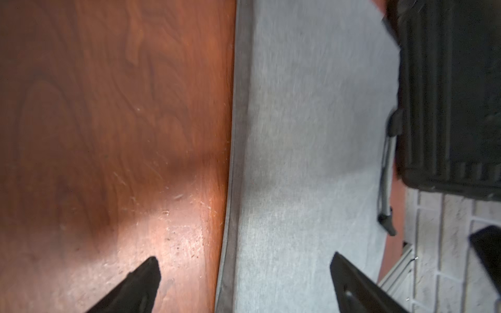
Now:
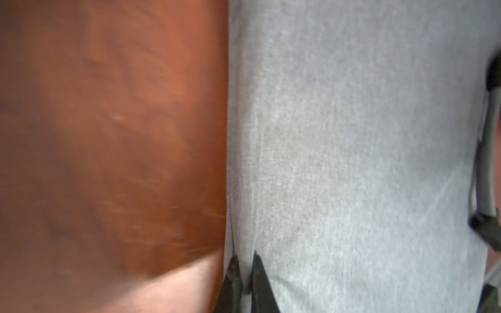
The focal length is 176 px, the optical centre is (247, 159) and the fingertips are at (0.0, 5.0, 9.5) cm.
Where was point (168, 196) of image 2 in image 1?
[165, 178]
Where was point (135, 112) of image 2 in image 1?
[152, 108]
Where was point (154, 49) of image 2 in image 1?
[175, 65]
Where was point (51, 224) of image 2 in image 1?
[63, 182]
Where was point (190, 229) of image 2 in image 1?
[176, 208]
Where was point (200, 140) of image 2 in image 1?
[197, 140]
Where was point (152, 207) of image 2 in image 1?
[150, 185]
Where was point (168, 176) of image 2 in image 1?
[168, 162]
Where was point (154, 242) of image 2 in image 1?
[145, 213]
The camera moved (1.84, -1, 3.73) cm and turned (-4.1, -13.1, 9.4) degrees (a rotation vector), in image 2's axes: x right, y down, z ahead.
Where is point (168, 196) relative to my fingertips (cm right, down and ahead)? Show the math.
In image 1: (165, 178)
Lens distortion: small
Corrected for the turn = (165, 178) rotated by (4.1, 13.1, -9.4) degrees = (213, 173)
Shift in x = 213 - 168 = 45 px
Pixels from centre = 213 - 247 = -34 px
Depth = (focal length * move right - pixels from centre * move ahead) / shift = (176 * 1.84 - (-34) * 3.73) / 45 = (323.84 - (-126.82)) / 45 = 450.66 / 45 = 10.0 cm
Right of the camera ≈ -4.5 cm
Down from the camera ≈ 1.9 cm
Offset = (right, down, depth) - fingertips = (-4.5, 1.9, 10.0) - (0.0, 5.0, 9.5) = (-4.5, -3.1, 0.5) cm
If I closed now, would that point be between the fingertips? no
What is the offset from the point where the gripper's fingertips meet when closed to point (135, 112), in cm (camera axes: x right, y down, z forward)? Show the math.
In image 1: (152, 108)
Lens distortion: small
Corrected for the turn = (152, 108) rotated by (4.1, 13.1, -9.4) degrees = (190, 112)
Shift in x = 190 - 135 = 55 px
Pixels from centre = 190 - 247 = -57 px
Depth = (focal length * move right - pixels from centre * move ahead) / shift = (176 * 1.84 - (-57) * 3.73) / 55 = (323.84 - (-212.61)) / 55 = 536.45 / 55 = 9.8 cm
Right of the camera = (x - centre x) * depth / focal length = (135 - 247) * 9.8 / 176 = -6.2 cm
Down from the camera = (y - centre y) * depth / focal length = (112 - 159) * 9.8 / 176 = -2.6 cm
Offset = (right, down, depth) - fingertips = (-6.2, -2.6, 9.8) - (0.0, 5.0, 9.5) = (-6.2, -7.6, 0.3) cm
If I closed now, would that point be between the fingertips? no
